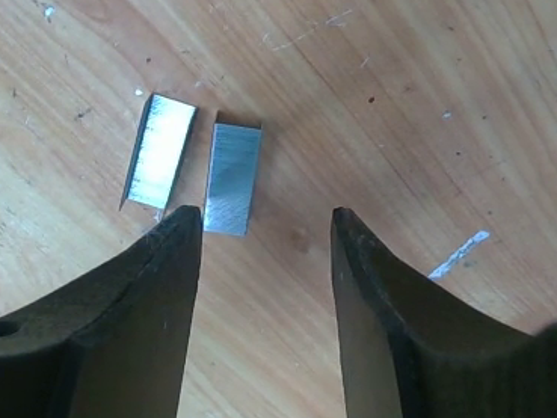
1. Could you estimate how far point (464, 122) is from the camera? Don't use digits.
one hundred fifty-five millimetres
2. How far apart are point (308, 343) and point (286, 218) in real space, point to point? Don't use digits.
fifty-one millimetres
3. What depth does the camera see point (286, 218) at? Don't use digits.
one hundred seventy-four millimetres
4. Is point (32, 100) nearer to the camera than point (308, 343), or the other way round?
point (32, 100)
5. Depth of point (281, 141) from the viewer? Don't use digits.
one hundred sixty millimetres
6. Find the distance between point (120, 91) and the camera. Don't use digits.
one hundred fifty-four millimetres
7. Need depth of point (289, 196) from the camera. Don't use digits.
one hundred seventy millimetres
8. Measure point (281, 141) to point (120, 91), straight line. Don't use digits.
forty-five millimetres
